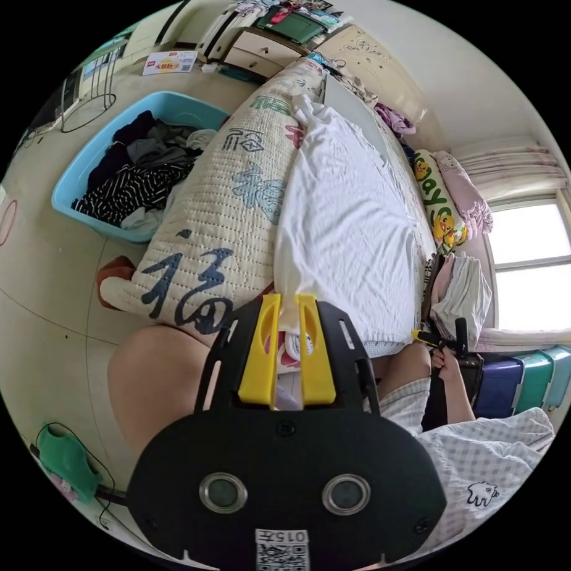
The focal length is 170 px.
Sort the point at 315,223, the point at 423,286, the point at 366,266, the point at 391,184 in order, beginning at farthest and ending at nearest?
the point at 423,286
the point at 391,184
the point at 366,266
the point at 315,223

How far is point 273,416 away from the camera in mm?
47

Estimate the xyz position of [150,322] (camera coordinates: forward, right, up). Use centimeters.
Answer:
(15.3, -14.7, -3.9)

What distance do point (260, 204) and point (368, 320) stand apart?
0.258 m

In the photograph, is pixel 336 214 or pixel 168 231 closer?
pixel 168 231

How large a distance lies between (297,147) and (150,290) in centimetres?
32.9

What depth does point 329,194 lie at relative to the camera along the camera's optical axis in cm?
26.5

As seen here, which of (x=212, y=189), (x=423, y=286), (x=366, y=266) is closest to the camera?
(x=212, y=189)

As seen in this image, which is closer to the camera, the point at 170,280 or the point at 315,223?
the point at 170,280

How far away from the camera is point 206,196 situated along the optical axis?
174 mm

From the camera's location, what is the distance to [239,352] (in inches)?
3.01

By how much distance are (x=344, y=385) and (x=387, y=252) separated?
40.1 cm

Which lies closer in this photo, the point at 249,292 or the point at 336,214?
the point at 249,292

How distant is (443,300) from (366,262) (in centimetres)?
58.5

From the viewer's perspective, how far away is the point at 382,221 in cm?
38.1

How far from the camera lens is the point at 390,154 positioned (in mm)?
731

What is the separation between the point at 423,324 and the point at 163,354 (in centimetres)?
83.2

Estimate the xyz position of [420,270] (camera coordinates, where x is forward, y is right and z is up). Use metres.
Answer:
(0.619, 0.587, 0.073)

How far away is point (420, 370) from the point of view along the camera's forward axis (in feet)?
1.378

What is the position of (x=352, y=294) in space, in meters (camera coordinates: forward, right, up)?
(0.263, 0.107, -0.014)

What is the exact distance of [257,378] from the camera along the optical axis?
0.066m

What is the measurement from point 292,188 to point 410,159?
193.0cm

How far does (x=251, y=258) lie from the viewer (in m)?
0.181
